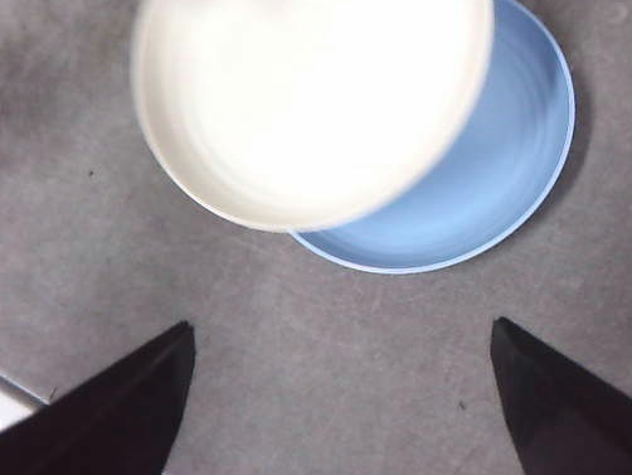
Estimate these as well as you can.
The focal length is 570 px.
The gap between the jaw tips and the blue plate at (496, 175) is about 24 cm.
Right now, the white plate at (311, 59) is 21 cm from the gripper tips.
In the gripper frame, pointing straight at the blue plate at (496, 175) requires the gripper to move down.
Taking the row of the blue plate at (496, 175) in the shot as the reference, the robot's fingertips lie below it.
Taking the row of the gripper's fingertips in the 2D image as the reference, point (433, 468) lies below it.
